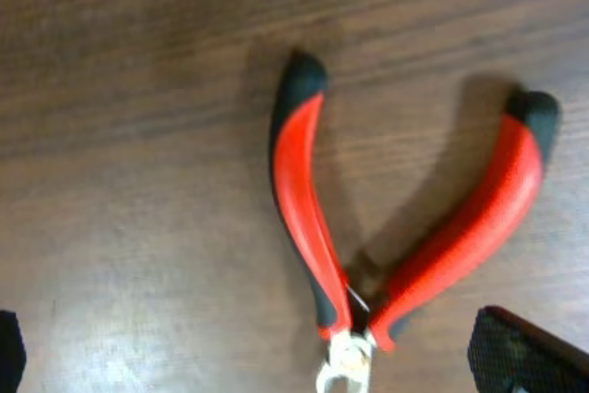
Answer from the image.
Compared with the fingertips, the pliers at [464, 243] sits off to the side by 2 inches to the right.
